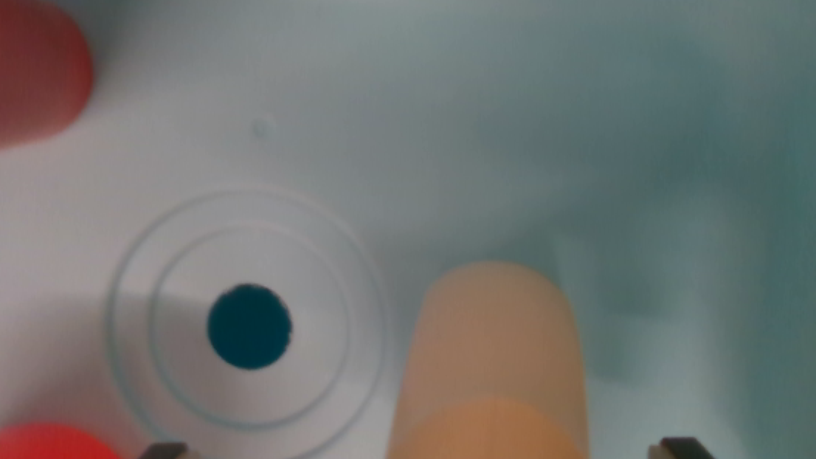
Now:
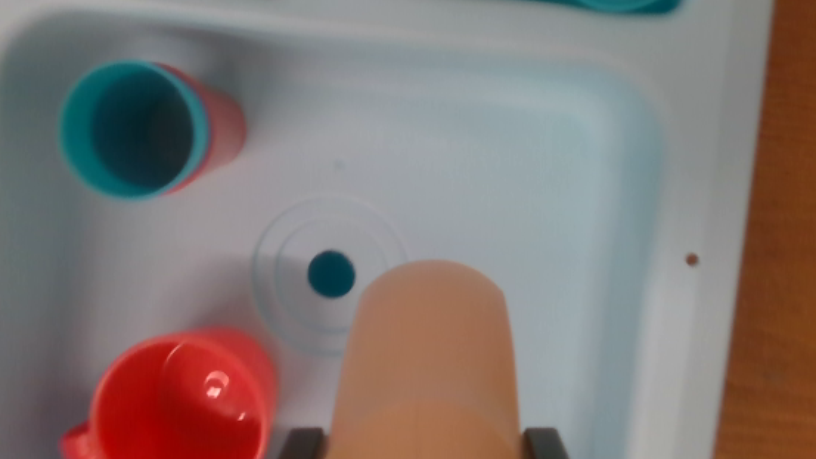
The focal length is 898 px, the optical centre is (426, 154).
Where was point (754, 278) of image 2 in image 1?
out of view
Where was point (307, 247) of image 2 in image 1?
[206, 279]
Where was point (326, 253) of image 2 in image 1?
[240, 289]
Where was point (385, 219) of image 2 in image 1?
[343, 228]
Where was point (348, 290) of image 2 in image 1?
[280, 354]
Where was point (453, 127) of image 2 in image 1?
[462, 65]
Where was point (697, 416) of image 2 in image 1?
out of view
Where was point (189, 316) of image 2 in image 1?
out of view
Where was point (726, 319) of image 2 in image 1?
out of view
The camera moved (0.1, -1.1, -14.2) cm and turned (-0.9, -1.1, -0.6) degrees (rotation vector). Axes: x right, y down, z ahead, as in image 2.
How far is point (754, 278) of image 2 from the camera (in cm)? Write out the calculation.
In image 1: out of view, so can't triangulate
Estimated depth ≈ 35.6 cm
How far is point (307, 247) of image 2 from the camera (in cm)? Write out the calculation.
In image 1: (206, 279)
Lens distortion: small
With the camera's turn undone = (206, 279) rotated by (0.9, 1.1, 0.6) degrees = (223, 262)
Parallax in x = 223 - 307 = -84 px
Pixels from centre = 223 - 426 = -203 px
Depth = (focal length × move right - pixels from centre × move ahead) / parallax = (898 × 0.1 - (-203) × (-14.2)) / (-84) = (89.8 - 2882.6) / (-84) = -2792.8 / (-84) = 33.2 cm
